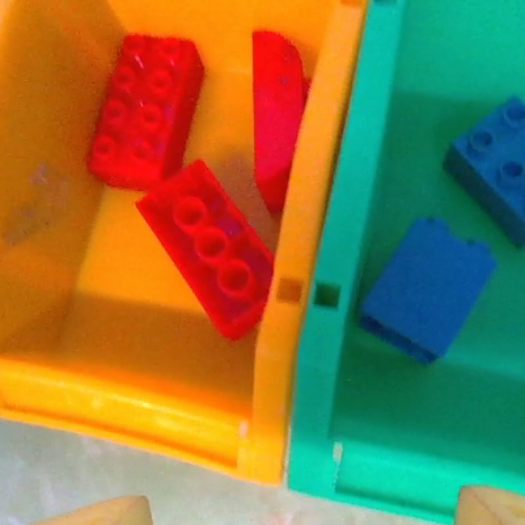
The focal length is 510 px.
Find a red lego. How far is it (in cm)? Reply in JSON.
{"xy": [220, 255], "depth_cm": 19.1}
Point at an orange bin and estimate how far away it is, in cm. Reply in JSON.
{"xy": [51, 307], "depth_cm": 20.6}
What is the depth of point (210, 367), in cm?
20.6
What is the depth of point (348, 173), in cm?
13.5
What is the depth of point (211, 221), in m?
0.196
